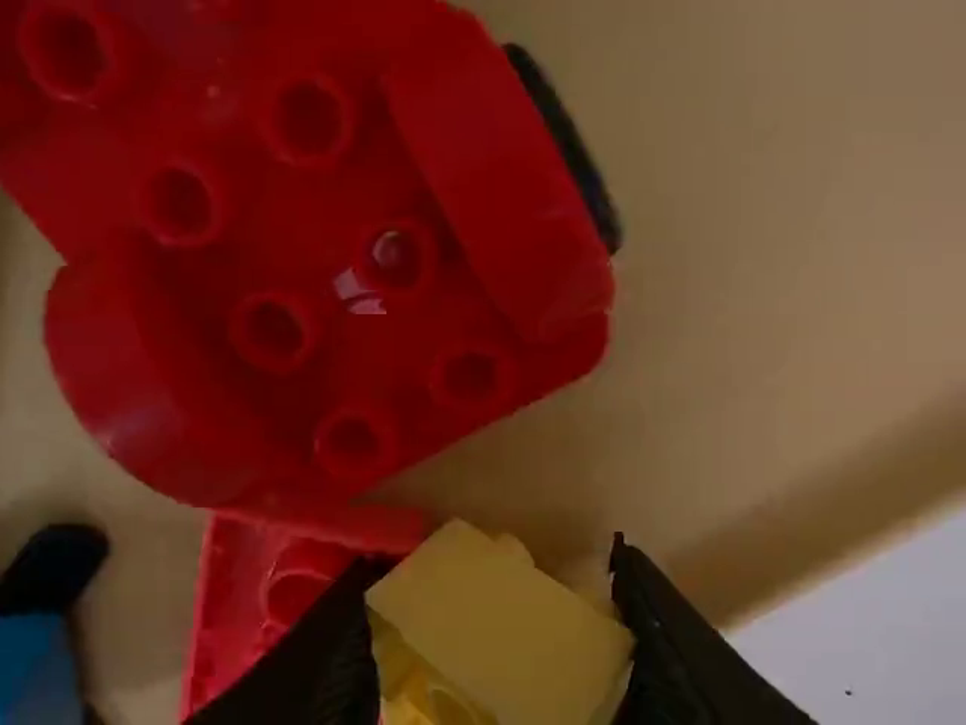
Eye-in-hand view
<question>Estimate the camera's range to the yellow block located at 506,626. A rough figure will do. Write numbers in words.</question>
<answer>Seven centimetres</answer>
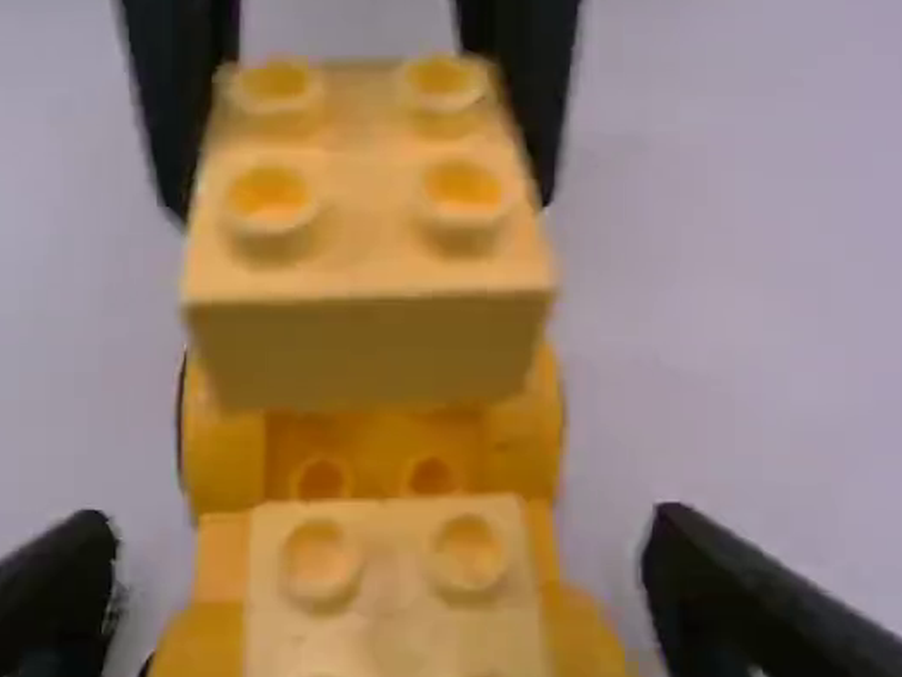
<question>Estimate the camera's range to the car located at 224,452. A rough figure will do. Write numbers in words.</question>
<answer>Eight centimetres</answer>
